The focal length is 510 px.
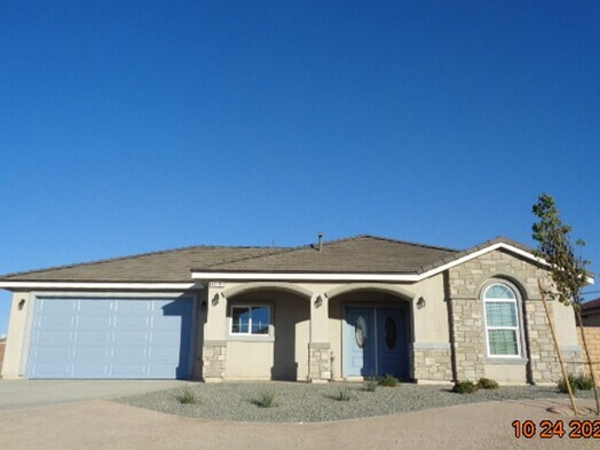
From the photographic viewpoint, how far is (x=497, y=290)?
49.5 feet

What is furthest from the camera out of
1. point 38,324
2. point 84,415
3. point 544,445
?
point 38,324

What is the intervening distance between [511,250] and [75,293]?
46.1 feet

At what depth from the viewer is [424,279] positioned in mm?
15289

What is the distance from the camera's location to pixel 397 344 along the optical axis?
1628cm

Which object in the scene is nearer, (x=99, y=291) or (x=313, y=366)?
(x=313, y=366)

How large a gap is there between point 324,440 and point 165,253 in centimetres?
1372

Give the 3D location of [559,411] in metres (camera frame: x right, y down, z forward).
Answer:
(4.62, 3.33, 9.17)

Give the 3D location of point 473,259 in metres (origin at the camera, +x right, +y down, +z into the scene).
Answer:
(5.15, 1.03, 15.18)

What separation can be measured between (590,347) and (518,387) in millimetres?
2770

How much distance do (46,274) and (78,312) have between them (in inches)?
68.4

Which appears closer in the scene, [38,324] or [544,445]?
[544,445]

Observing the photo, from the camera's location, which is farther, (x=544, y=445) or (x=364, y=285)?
(x=364, y=285)

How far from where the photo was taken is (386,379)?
1325 cm

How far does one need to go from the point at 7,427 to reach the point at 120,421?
68.7 inches

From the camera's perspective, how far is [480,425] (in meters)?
8.37

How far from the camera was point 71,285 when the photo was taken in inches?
668

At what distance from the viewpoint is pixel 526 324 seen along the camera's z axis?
14.7 m

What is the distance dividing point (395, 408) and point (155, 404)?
476 centimetres

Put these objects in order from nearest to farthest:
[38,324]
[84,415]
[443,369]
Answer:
1. [84,415]
2. [443,369]
3. [38,324]

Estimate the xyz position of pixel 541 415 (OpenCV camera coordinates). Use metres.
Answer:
(4.18, 3.30, 8.94)

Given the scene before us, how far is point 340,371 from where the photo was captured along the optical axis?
1583 centimetres

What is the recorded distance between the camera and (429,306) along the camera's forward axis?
15090 millimetres
